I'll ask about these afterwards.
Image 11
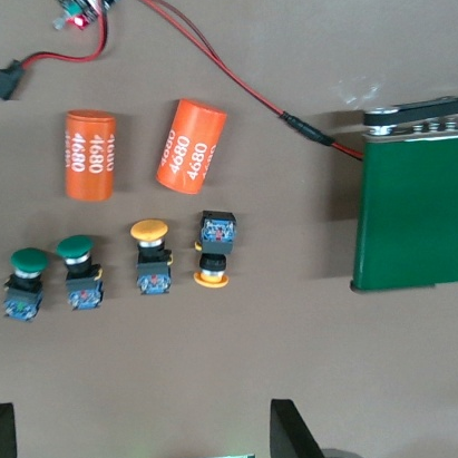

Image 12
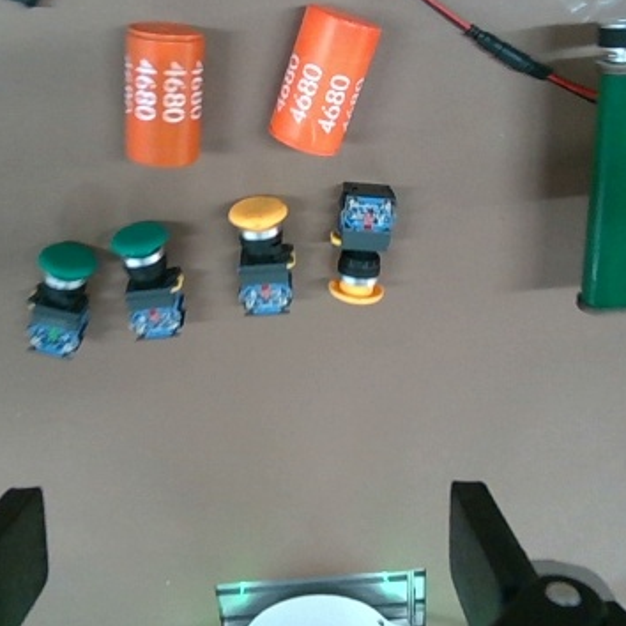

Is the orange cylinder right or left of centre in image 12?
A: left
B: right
A
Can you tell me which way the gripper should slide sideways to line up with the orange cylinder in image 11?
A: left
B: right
A
